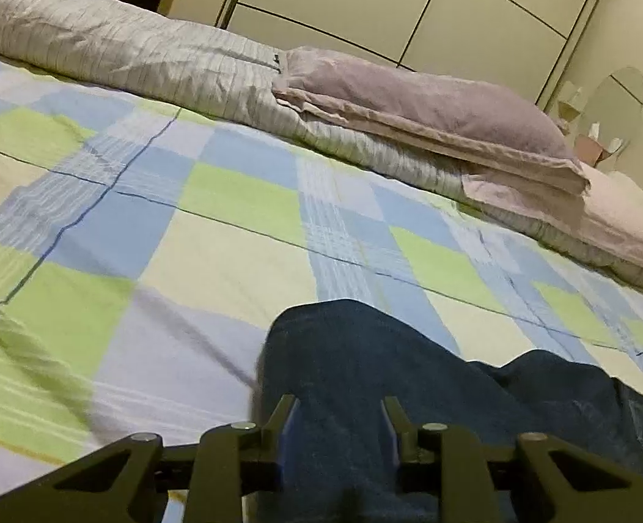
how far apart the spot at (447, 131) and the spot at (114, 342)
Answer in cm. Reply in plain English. The spot at (447, 131) and the spot at (114, 342) sit about 92.3 cm from each other.
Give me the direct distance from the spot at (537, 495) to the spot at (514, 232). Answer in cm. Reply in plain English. The spot at (514, 232) lies at a distance from the spot at (537, 495) of about 107.3 cm.
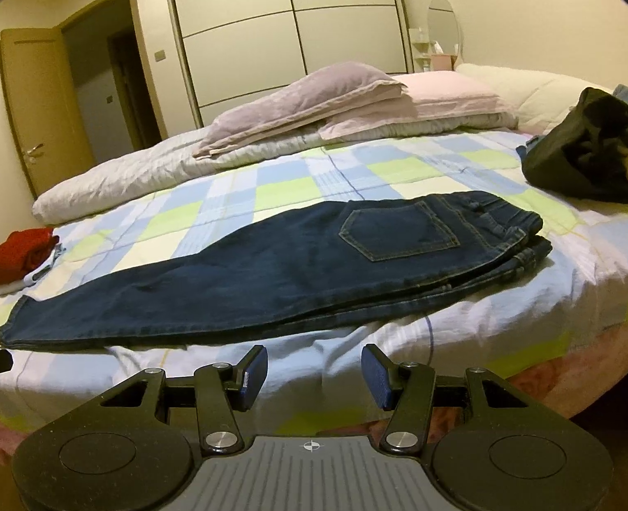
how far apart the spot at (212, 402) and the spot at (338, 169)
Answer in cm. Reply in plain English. The spot at (212, 402) and the spot at (338, 169) sit about 76.4 cm from each other.
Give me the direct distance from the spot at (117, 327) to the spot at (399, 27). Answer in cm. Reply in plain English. The spot at (399, 27) lies at a distance from the spot at (117, 327) of about 324.0 cm.
